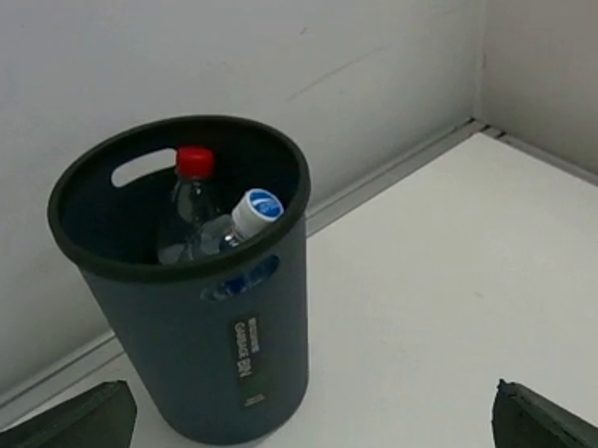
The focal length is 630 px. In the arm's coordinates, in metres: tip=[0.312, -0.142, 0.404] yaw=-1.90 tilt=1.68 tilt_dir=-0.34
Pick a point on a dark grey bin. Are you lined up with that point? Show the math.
Dark grey bin: at (220, 365)
Going straight down, the gripper lands: below the picture
Error right in the picture ≈ -0.101 m
Error up in the picture ≈ 0.238 m
Picture right, in the arm's axes = (cos(yaw), sin(yaw)) = (cos(-1.90), sin(-1.90)) = (-0.323, -0.946)
Picture up, in the arm's axes = (-sin(yaw), cos(yaw)) = (0.946, -0.323)
Move = error right · picture right + error up · picture up = -0.101 · (-0.323, -0.946) + 0.238 · (0.946, -0.323) = (0.258, 0.019) m
Goal = tip + move = (0.312, -0.142) + (0.258, 0.019) = (0.570, -0.123) m
Length of the move = √(0.258² + 0.019²) = 0.259 m
Lined up (within 0.02 m)? 0.259 ≥ 0.02, so no
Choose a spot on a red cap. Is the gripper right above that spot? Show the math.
Red cap: at (194, 163)
Going straight down, the gripper lands: below the picture
Error right in the picture ≈ -0.121 m
Error up in the picture ≈ 0.383 m
Picture right, in the arm's axes = (cos(yaw), sin(yaw)) = (cos(-1.90), sin(-1.90)) = (-0.323, -0.946)
Picture up, in the arm's axes = (-sin(yaw), cos(yaw)) = (0.946, -0.323)
Move = error right · picture right + error up · picture up = -0.121 · (-0.323, -0.946) + 0.383 · (0.946, -0.323) = (0.401, -0.009) m
Goal = tip + move = (0.312, -0.142) + (0.401, -0.009) = (0.713, -0.151) m
Length of the move = √(0.401² + (-0.009)²) = 0.401 m
Lined up (within 0.02 m)? 0.401 ≥ 0.02, so no
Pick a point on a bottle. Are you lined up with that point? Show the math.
Bottle: at (194, 203)
Going straight down, the gripper lands: below the picture
Error right in the picture ≈ -0.127 m
Error up in the picture ≈ 0.372 m
Picture right, in the arm's axes = (cos(yaw), sin(yaw)) = (cos(-1.90), sin(-1.90)) = (-0.323, -0.946)
Picture up, in the arm's axes = (-sin(yaw), cos(yaw)) = (0.946, -0.323)
Move = error right · picture right + error up · picture up = -0.127 · (-0.323, -0.946) + 0.372 · (0.946, -0.323) = (0.393, 0.000) m
Goal = tip + move = (0.312, -0.142) + (0.393, 0.000) = (0.705, -0.142) m
Length of the move = √(0.393² + 0.000²) = 0.393 m
Lined up (within 0.02 m)? 0.393 ≥ 0.02, so no
